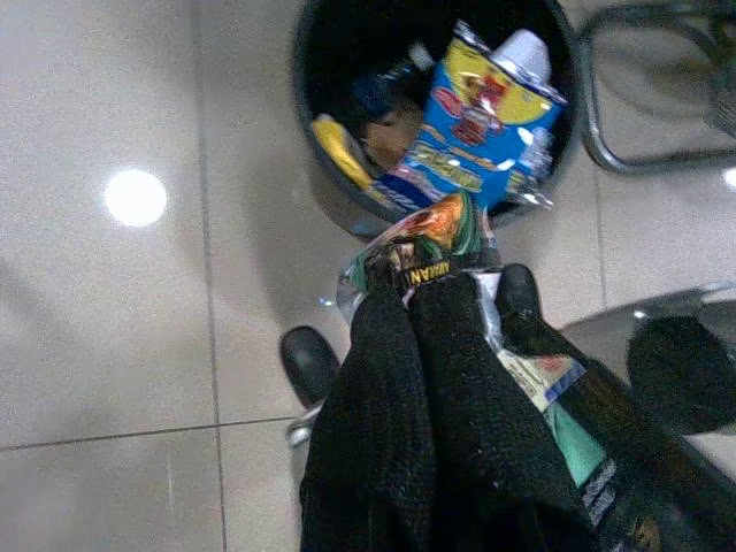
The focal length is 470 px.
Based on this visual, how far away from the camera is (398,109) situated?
0.565 metres

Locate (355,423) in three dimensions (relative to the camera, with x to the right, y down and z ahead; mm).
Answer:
(-2, 19, 60)

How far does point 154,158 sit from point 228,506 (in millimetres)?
461

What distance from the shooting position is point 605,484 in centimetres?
10.2

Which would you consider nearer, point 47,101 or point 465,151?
point 465,151

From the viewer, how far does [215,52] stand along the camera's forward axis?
60.3cm

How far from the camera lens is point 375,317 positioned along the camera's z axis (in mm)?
81

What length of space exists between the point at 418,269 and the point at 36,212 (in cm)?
63.3

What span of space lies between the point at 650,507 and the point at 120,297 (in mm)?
616

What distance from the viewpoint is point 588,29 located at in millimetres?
687

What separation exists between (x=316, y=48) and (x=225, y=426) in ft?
1.522

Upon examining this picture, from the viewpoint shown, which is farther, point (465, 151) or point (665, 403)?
point (465, 151)

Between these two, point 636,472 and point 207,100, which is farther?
point 207,100

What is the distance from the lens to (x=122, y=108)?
585 mm

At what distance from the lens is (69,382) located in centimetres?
57.3

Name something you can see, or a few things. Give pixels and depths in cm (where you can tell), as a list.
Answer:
- rubbish bin (332, 201)
- crumpled wrapper (428, 239): 10.9 cm

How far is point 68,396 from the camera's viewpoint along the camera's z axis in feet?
1.878

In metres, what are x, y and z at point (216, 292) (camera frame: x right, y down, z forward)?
(-0.202, 0.019, 0.604)
